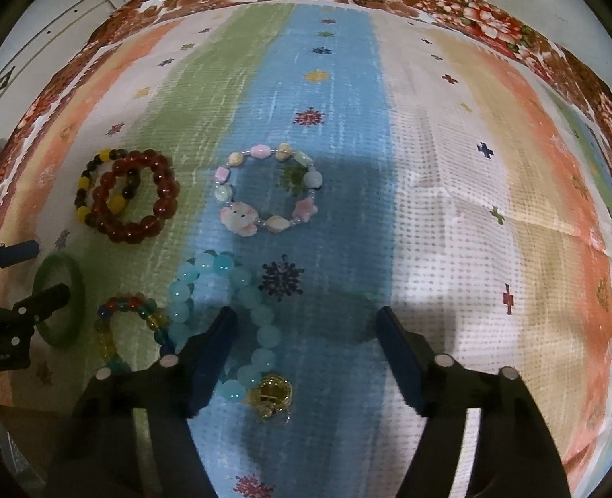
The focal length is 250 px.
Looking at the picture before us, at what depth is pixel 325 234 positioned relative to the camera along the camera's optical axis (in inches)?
5.07

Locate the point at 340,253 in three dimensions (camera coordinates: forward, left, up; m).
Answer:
(0.125, -0.018, -0.002)

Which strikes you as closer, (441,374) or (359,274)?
(441,374)

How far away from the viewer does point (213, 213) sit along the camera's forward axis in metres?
0.135

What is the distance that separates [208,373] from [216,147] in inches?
5.52

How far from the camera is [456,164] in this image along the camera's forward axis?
5.67 inches

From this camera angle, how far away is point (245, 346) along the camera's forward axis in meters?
0.110

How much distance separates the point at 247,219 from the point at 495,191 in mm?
172

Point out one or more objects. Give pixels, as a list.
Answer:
- pale blue bead bracelet (261,315)
- pastel charm bracelet (268,189)
- multicoloured bead bracelet (127,324)

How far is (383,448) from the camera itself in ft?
0.287

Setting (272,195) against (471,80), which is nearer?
(272,195)

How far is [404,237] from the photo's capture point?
12.7 cm

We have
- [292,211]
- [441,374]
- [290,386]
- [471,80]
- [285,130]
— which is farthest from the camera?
[471,80]

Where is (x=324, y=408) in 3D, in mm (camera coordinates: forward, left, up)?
(98, -8, -74)

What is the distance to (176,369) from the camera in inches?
2.66

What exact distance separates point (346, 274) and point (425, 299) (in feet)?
0.144

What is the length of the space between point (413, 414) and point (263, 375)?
78 millimetres

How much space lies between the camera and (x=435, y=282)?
0.118 meters
